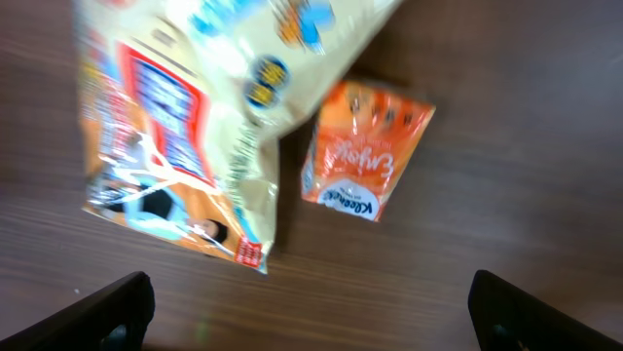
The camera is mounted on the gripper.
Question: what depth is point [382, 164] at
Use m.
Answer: 0.162 m.

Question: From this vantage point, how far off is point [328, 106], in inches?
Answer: 5.9 in.

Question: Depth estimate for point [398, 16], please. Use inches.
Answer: 5.9 in.

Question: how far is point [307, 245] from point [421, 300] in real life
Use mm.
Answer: 123 mm.

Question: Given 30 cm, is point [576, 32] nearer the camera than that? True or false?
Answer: True.

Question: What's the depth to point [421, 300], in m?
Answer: 0.286 m.

